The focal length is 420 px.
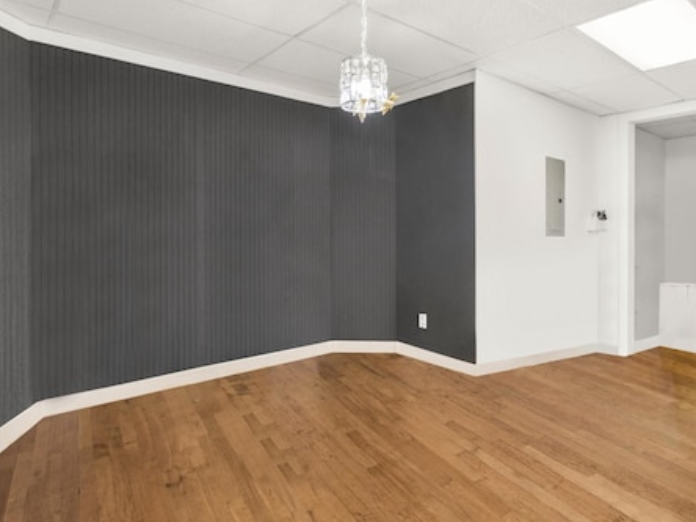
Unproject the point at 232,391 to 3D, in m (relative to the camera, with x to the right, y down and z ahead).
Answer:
(-0.91, 1.03, 3.52)

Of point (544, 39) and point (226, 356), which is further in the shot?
point (226, 356)

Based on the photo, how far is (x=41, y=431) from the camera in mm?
2892

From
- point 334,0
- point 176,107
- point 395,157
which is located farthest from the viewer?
point 395,157

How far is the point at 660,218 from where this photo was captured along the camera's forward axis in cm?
516

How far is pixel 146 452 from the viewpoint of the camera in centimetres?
262

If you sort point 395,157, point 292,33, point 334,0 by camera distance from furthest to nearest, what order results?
point 395,157
point 292,33
point 334,0

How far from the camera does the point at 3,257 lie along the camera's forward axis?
2.75 metres

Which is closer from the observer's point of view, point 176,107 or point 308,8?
point 308,8

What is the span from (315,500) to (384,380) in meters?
1.67

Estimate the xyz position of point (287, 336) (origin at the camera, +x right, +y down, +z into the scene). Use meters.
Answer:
(-0.58, 0.72, 4.23)

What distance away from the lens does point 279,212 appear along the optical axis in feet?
13.5

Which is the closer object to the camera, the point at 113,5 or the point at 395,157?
the point at 113,5

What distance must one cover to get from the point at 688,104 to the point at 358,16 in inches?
144

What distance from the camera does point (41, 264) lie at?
3.01 metres

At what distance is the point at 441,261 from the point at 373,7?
7.57 feet

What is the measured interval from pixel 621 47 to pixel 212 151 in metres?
3.40

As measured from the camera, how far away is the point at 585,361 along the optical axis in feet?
14.1

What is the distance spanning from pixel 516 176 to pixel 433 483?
2.84 metres

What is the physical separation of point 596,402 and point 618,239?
217 cm

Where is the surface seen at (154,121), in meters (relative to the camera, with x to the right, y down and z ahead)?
(-1.54, -1.13, 3.39)

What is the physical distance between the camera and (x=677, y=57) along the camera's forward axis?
3042 millimetres

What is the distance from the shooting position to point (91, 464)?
8.20ft
